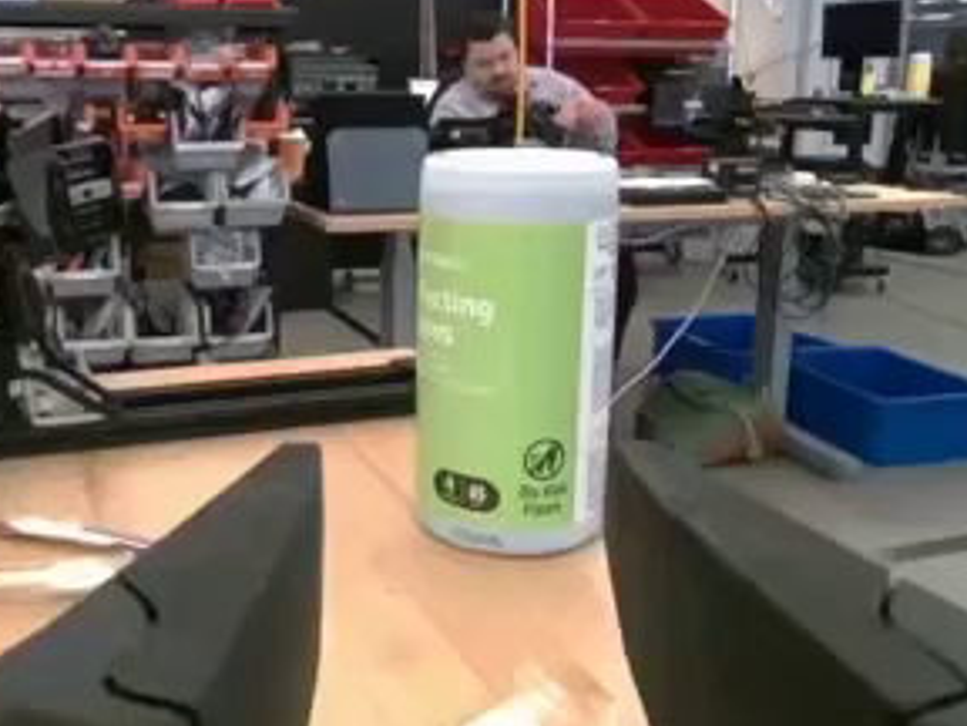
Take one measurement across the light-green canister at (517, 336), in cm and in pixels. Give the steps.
Actual span ≈ 10.4 cm
Edges: (418, 336), (612, 336)
Span in pixels = 612 − 418 = 194 px
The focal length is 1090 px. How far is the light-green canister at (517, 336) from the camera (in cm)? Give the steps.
Depth = focal length × actual span ÷ span in pixels = 1090 × 10.4 ÷ 194 = 58.4 cm
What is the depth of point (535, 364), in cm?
56.5
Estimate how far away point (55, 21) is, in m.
2.194
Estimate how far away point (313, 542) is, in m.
0.091
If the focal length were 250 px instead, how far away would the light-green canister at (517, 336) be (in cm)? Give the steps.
Depth = focal length × actual span ÷ span in pixels = 250 × 10.4 ÷ 194 = 13.4 cm
